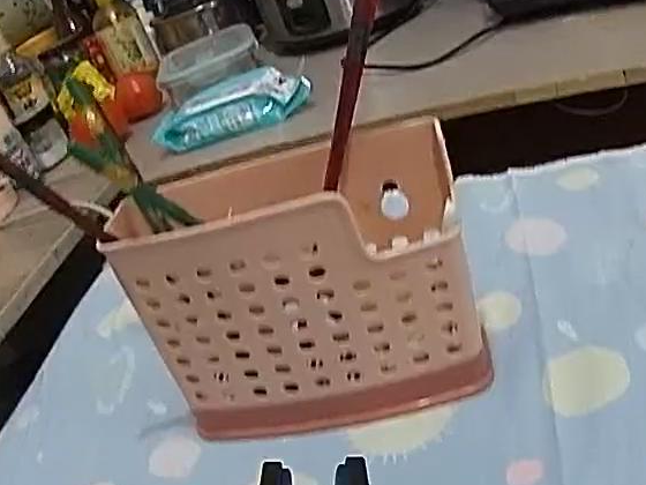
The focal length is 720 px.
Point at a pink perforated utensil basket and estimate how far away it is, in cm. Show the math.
Position in the image: (283, 327)
Edges: (147, 329), (463, 250)
Size in pixels = √((463 − 147)² + (329 − 250)²) = 326 px
Physical size ≈ 18.0 cm
Distance from the camera = focal length × physical size ÷ size in pixels = 720 × 18.0 ÷ 326 = 39.8 cm
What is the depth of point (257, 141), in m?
0.794
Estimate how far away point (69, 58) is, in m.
1.113
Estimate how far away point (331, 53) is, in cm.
97.5
